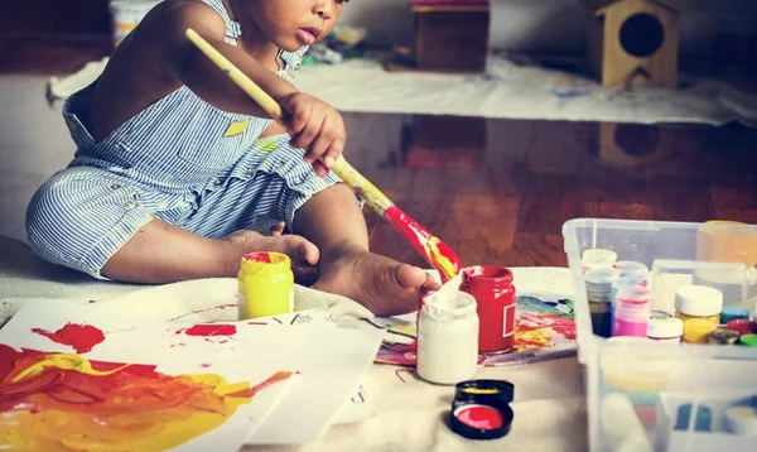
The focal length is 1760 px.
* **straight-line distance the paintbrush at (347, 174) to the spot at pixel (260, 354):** 0.5 feet.
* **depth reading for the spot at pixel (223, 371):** 4.4 feet.
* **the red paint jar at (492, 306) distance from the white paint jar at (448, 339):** 0.2 feet.
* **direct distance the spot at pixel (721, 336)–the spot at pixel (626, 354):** 0.4 feet.
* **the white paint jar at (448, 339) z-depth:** 4.5 feet.
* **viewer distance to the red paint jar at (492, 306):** 4.7 feet.
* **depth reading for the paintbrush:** 4.7 feet.
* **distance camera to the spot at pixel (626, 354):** 4.2 feet.
